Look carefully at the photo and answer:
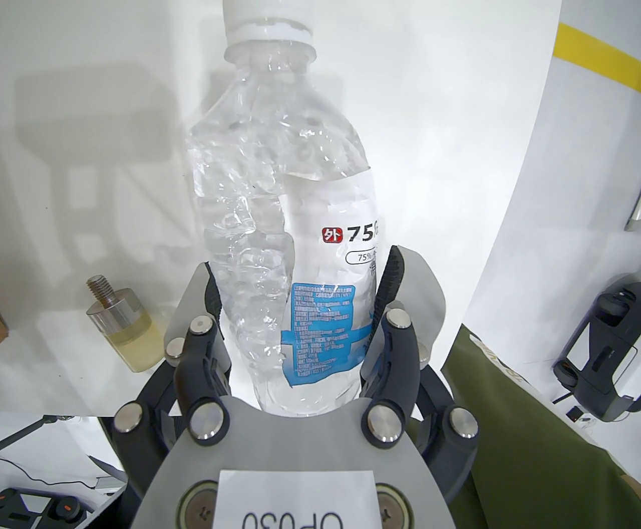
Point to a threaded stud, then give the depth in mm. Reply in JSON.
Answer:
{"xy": [119, 326], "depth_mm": 135}

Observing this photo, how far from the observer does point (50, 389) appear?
175 millimetres

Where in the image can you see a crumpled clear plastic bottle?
[281, 200]

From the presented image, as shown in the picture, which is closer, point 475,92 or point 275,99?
point 275,99

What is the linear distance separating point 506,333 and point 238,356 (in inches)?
52.57

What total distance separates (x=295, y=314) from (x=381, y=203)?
8.2cm

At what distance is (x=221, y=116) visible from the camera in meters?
0.083

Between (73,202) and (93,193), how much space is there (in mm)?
13

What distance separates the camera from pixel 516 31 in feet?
0.335

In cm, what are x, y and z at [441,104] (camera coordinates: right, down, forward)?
(7.3, -8.2, 11.6)

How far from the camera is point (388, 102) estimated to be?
0.114m

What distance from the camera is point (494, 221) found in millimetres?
146

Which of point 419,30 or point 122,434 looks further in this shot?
point 419,30

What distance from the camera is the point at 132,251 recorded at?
135 mm

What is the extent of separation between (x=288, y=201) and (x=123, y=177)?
9.3 centimetres

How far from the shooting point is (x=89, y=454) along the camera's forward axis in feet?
2.072

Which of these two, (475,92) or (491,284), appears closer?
(475,92)

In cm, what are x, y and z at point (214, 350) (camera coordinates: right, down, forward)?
(-3.1, 3.1, 8.4)

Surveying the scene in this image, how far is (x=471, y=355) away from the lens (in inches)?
19.66
